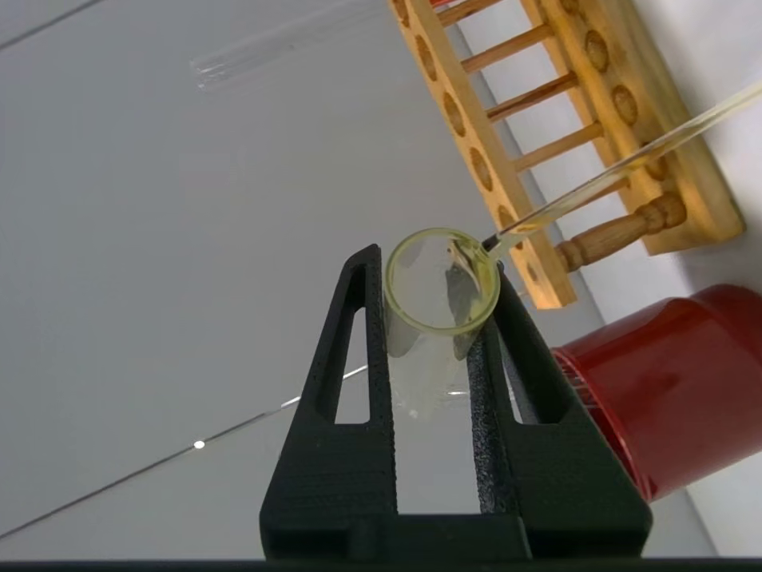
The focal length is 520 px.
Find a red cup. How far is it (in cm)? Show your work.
Pixel: (697, 376)
Edge pixels: (659, 302), (734, 461)
Apparent size = sqrt((734 - 659)^2 + (461 - 302)^2) = 176 px
Actual size ≈ 7.5 cm
Distance = focal length * actual size / apparent size = 520 * 7.5 / 176 = 22.2 cm
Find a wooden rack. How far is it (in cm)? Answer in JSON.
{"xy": [683, 216], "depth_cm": 23.3}
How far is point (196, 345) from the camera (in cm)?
43.9
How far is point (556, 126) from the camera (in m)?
0.35
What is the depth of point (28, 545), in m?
0.43
